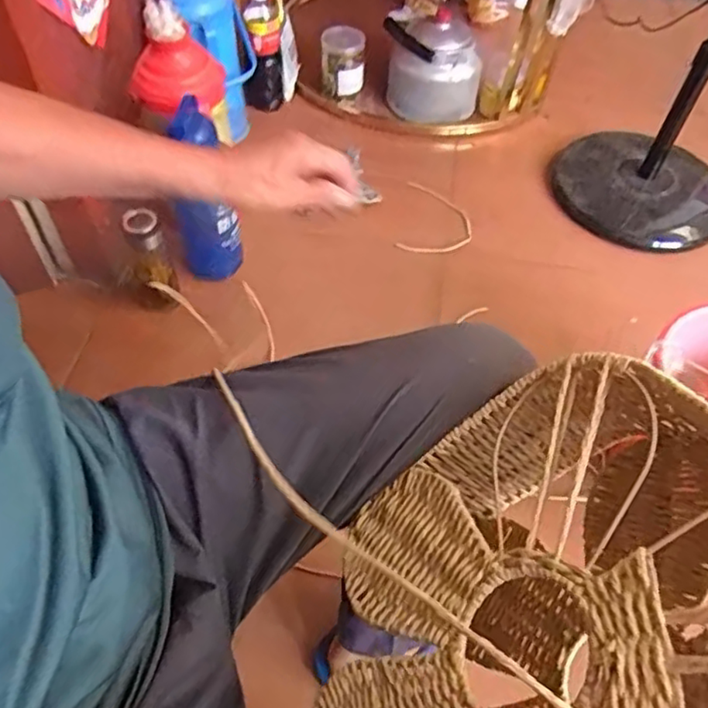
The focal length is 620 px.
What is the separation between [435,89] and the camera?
1.353 m

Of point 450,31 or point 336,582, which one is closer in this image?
point 336,582

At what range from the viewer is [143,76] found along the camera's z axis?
960 mm

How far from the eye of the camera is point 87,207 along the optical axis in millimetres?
1018

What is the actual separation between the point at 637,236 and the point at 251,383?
1.014 meters

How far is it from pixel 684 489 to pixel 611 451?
63 millimetres

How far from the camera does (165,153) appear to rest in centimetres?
51.4

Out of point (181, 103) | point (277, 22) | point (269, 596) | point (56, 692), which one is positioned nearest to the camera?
point (56, 692)

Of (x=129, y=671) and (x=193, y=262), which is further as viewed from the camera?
(x=193, y=262)

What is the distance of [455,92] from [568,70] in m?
0.500

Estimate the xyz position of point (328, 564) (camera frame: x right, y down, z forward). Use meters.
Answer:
(-0.035, 0.291, 0.860)

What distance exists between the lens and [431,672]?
1.222ft

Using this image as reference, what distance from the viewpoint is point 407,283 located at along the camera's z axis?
116.2 cm

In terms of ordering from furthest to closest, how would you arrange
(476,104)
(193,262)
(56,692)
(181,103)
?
(476,104), (193,262), (181,103), (56,692)

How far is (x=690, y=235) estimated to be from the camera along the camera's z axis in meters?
1.232

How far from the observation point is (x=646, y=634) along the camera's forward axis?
300 mm

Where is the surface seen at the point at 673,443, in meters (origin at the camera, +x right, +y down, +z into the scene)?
(0.230, 0.064, 0.446)

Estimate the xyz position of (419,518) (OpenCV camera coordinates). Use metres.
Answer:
(0.047, 0.118, 0.447)

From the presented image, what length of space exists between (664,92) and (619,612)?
1.582m

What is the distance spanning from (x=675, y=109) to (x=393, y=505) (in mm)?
1089

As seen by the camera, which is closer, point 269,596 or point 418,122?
point 269,596

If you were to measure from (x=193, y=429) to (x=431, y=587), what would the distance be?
20.9 cm

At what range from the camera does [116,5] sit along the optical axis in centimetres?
112.9
